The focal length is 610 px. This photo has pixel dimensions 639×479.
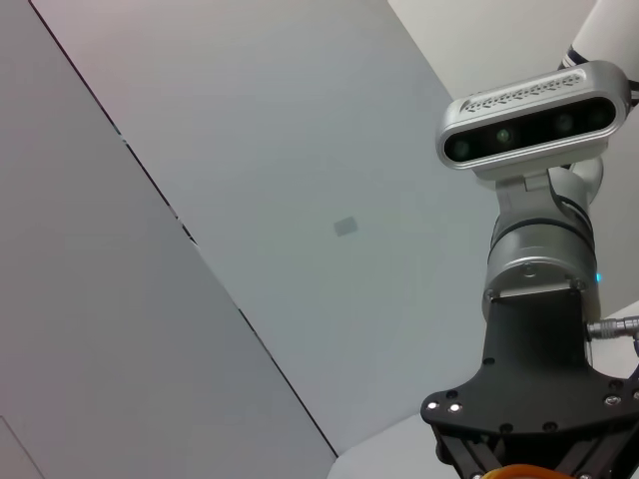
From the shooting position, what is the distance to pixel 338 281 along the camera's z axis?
83.3 cm

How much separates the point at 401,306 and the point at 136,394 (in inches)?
14.26

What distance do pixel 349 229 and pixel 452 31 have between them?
2.443ft

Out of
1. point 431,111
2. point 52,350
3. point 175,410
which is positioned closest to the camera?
point 52,350

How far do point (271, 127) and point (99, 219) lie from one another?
9.97 inches

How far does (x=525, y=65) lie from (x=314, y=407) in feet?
2.836

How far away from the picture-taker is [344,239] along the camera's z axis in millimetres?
821

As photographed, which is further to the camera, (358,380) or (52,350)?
(358,380)

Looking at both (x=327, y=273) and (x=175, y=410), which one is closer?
(x=175, y=410)

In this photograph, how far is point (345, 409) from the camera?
0.856 m

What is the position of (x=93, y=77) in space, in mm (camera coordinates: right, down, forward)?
(-311, -234, 869)

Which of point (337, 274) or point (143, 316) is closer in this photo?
point (143, 316)

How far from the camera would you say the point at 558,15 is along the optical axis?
4.160 ft

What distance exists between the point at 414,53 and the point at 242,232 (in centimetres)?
33.0

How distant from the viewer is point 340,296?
83.5cm

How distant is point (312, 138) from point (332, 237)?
0.136 m

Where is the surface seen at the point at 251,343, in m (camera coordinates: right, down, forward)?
(-0.086, 0.142, 0.850)

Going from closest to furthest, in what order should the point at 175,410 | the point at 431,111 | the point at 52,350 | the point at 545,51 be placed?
the point at 52,350 < the point at 175,410 < the point at 431,111 < the point at 545,51

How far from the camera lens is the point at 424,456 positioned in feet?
2.261

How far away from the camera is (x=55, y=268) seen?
0.626 metres

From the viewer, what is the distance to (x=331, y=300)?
0.839 m

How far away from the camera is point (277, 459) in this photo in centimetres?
75.3

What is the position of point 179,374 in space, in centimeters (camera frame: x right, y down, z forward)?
(-15.2, 15.1, 69.3)
